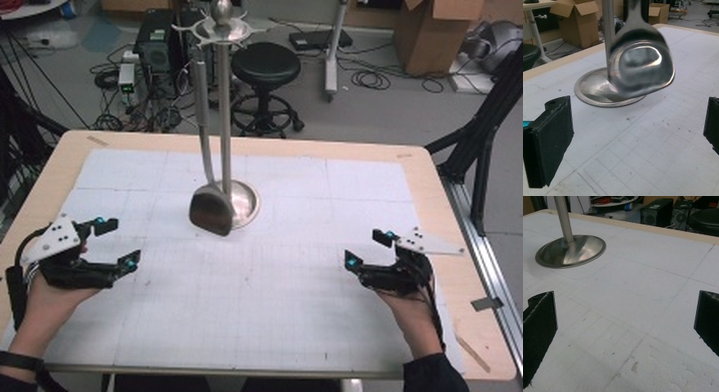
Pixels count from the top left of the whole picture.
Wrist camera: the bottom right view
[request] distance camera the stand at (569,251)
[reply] about 33.8 centimeters
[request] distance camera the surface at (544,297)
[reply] about 8.6 centimeters
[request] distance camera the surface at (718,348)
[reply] about 8.8 centimeters
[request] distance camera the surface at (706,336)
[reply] about 9.7 centimeters
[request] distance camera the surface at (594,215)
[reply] about 229.6 centimeters
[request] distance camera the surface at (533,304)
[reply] about 7.9 centimeters
